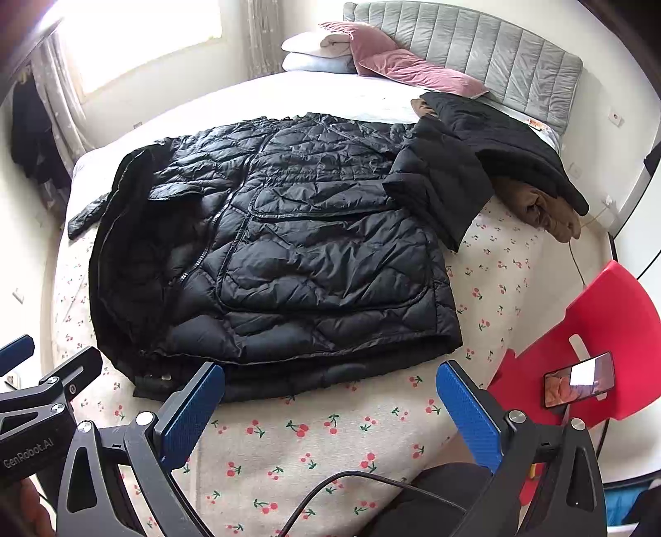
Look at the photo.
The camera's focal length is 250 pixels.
[INFO] estimated 3D distance, point x=355, y=315 to point x=156, y=315: 207 mm
[INFO] point x=156, y=315 range from camera: 225 mm
[INFO] estimated depth of point x=231, y=473: 163 mm
[INFO] point x=231, y=473–point x=133, y=352 distance: 149 mm
[INFO] lens-to-point x=355, y=315 distance: 224 mm
[INFO] point x=259, y=421 depth value: 194 mm
